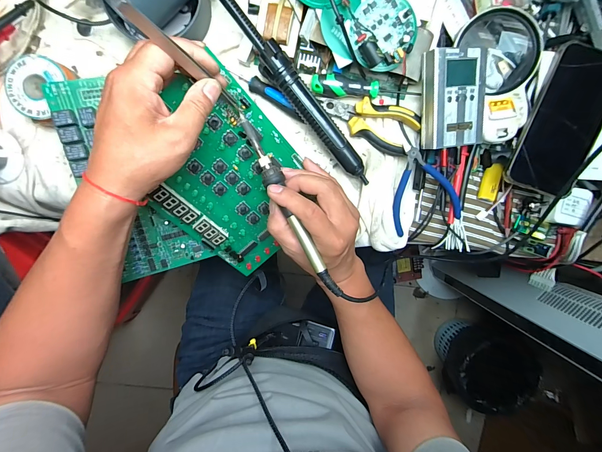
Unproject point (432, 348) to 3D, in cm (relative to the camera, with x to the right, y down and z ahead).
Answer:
(49.9, 46.6, 113.8)

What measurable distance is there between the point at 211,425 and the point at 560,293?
0.774 m

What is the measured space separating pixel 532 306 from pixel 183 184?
0.760m

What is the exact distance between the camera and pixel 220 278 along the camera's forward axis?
0.535 m

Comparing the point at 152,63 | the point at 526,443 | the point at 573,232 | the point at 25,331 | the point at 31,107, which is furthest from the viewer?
the point at 526,443

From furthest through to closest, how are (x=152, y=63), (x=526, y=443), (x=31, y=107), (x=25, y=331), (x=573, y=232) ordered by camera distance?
(x=526, y=443)
(x=573, y=232)
(x=31, y=107)
(x=25, y=331)
(x=152, y=63)

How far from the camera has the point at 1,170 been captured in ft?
1.210

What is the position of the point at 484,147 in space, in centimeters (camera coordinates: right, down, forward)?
(23.3, -9.9, 38.0)

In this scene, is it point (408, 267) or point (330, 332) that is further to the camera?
point (408, 267)

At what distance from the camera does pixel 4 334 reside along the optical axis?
0.250 m

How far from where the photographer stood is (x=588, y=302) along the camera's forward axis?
25.11 inches

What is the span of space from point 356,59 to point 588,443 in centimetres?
136.2

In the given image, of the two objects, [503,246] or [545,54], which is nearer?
[545,54]

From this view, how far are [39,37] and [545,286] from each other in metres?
0.764

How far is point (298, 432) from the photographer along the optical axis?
1.032ft

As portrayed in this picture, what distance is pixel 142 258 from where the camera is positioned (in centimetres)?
36.0

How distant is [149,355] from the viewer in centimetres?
108.0

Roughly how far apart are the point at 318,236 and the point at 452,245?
0.750ft

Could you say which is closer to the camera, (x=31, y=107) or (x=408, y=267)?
(x=31, y=107)

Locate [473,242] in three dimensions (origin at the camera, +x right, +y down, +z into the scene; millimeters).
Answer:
(247, 24, 430)

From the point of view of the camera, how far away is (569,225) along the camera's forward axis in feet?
1.288

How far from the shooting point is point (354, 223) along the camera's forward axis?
31.0 cm

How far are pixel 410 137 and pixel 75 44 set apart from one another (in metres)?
0.422
